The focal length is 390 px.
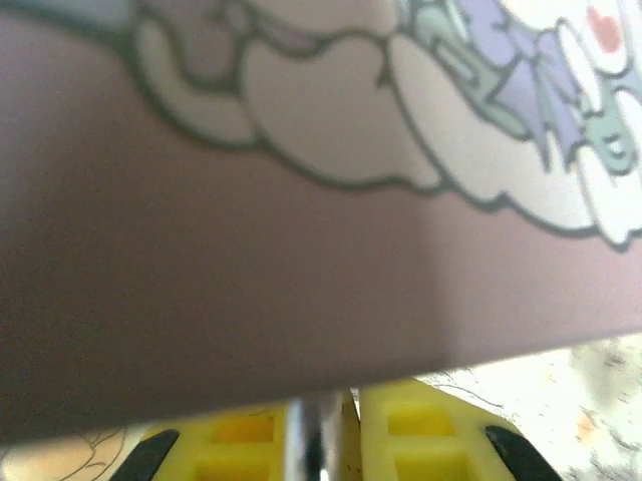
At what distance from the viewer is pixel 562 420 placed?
0.538 feet

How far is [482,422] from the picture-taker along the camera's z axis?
6.4cm

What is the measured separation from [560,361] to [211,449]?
0.547 ft

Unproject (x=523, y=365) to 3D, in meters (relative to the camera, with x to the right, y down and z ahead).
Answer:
(0.079, 0.050, 0.155)

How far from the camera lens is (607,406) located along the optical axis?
0.619 feet

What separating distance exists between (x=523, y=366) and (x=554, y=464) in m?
0.04

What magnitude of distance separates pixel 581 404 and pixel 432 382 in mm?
100

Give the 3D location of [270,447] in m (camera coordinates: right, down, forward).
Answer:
(-0.008, 0.032, 0.060)

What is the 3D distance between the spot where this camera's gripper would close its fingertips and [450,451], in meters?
0.04

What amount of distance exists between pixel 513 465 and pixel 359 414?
25 mm

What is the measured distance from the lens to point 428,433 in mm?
73

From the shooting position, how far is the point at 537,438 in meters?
0.15

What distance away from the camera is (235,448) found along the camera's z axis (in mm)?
60

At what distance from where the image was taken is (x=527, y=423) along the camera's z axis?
15.0 centimetres

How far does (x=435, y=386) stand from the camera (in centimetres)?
12.6

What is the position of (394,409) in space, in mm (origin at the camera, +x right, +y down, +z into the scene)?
(13, 31, 71)

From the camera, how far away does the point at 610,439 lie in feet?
0.60
